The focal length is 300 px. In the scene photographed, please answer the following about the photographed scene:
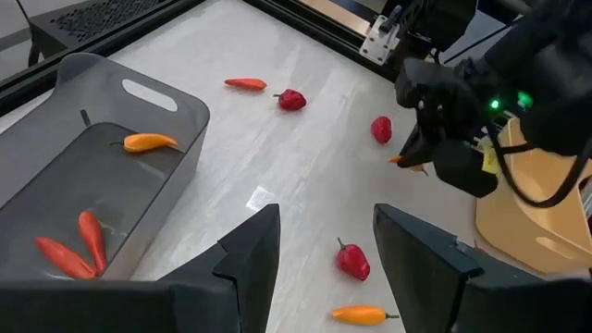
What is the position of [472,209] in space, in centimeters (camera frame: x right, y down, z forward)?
(24.9, 5.7, 42.7)

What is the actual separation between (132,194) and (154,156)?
49mm

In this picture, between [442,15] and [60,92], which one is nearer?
[60,92]

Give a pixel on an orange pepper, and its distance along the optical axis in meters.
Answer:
[148, 141], 0.317 meters

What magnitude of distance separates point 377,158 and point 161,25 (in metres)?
0.383

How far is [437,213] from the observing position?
404mm

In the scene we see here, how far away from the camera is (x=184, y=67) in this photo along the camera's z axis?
41.6 cm

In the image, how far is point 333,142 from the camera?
420 millimetres

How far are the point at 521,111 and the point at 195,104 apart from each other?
0.286 m

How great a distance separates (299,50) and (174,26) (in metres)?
0.205

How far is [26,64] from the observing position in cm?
135.1

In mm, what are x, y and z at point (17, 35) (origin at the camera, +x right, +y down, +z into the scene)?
(-1355, -645, 1433)

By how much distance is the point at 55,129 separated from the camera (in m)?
0.280

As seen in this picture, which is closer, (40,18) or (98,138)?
(98,138)

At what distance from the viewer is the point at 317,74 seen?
0.503 m

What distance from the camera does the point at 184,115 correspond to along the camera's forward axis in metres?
0.298

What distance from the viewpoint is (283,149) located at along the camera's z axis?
386mm

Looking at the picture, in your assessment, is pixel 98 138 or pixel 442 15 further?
pixel 442 15
